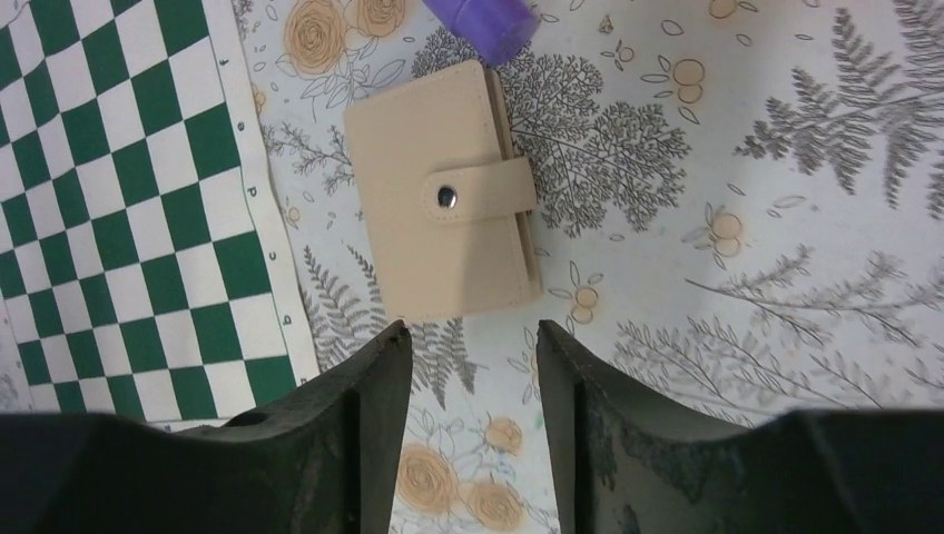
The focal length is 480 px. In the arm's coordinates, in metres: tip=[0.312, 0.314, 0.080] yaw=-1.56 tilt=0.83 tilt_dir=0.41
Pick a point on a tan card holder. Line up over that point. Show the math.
Tan card holder: at (446, 194)
Where the gripper would land: (530, 299)
Offset right in the image ~ -0.035 m
Offset up in the image ~ 0.043 m
Image right, in the arm's axes = (cos(yaw), sin(yaw)) = (cos(-1.56), sin(-1.56)) = (0.011, -1.000)
Image up, in the arm's axes = (-sin(yaw), cos(yaw)) = (1.000, 0.011)
Move = offset right * image right + offset up * image up = -0.035 * (0.011, -1.000) + 0.043 * (1.000, 0.011) = (0.043, 0.035) m
Goal = tip + move = (0.312, 0.314) + (0.043, 0.035) = (0.355, 0.349) m
Distance to move = sqrt(0.043**2 + 0.035**2) = 0.055 m
Lined up before the move (within 0.02 m)? 0.055 >= 0.02, so no
